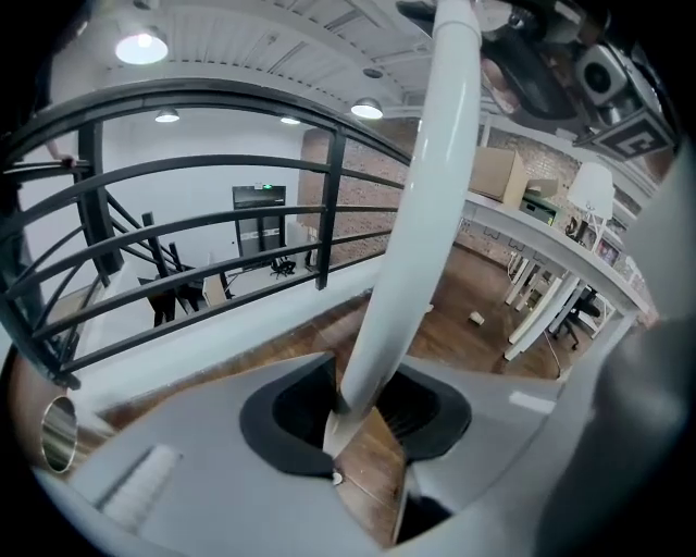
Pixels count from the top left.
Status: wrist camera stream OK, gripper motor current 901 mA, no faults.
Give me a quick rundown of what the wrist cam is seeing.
The gripper has its dark-padded jaws around a glossy pole, indoors on an upper level with a wooden floor. A metal railing on the left overlooks a lower area with a door and an office chair. On the right there's a long table with boxes and a lamp, with a brick wall behind.

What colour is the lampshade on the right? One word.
White

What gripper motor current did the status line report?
The gripper motor current was reported as 901 mA.

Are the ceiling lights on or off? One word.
On

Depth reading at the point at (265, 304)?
I'd estimate 2.5 ft.

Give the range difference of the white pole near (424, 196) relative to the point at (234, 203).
Estimated -14.7 ft.

